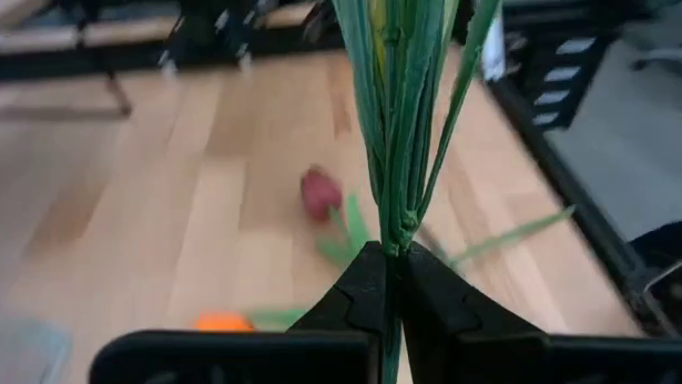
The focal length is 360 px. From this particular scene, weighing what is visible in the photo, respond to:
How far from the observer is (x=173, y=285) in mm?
282

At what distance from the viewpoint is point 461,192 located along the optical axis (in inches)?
12.93

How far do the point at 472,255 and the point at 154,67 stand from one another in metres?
0.49

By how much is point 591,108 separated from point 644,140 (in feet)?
0.89

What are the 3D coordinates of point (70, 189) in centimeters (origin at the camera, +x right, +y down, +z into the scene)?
(-27.3, -0.3, 36.2)

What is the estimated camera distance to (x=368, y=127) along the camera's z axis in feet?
0.32

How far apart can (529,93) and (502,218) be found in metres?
0.37

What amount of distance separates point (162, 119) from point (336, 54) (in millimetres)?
249

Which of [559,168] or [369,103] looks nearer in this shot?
[369,103]

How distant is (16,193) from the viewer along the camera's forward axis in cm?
36.1

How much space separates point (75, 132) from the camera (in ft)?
1.40

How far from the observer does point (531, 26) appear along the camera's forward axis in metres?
0.52

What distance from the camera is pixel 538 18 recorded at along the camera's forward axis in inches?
20.23

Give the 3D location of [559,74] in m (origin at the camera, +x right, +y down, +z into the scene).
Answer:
(0.345, -0.185, 0.561)

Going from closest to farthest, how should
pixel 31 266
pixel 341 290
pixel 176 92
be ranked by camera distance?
pixel 341 290 → pixel 31 266 → pixel 176 92

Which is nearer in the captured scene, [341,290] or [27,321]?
[341,290]

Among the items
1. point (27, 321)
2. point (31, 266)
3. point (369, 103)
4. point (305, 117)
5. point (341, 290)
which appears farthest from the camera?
point (305, 117)

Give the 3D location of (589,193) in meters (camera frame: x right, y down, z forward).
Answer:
(0.222, 0.002, 0.316)

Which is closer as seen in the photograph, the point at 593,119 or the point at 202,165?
the point at 202,165

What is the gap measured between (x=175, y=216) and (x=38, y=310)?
0.12m

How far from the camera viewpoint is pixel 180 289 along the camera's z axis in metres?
0.28

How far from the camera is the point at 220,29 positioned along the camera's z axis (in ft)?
1.62

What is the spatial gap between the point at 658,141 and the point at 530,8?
1467mm
